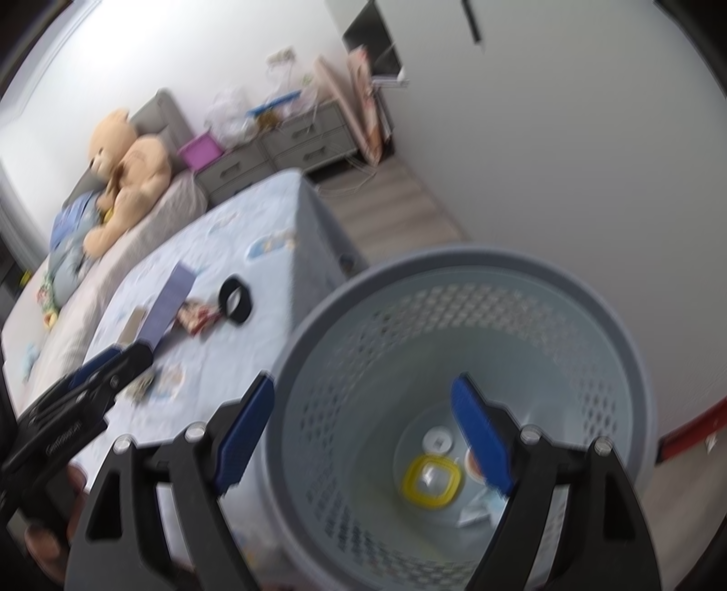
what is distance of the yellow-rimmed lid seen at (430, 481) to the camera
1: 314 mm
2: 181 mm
1
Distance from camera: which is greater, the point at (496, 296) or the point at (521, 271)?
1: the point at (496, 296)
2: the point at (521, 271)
1
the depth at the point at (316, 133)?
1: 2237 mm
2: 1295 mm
2
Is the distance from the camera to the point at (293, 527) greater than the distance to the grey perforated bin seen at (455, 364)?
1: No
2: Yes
1
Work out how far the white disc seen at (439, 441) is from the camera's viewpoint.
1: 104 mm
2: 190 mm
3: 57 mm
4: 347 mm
4
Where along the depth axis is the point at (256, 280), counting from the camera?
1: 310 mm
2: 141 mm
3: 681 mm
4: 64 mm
1
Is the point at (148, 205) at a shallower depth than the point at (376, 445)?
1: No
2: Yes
1
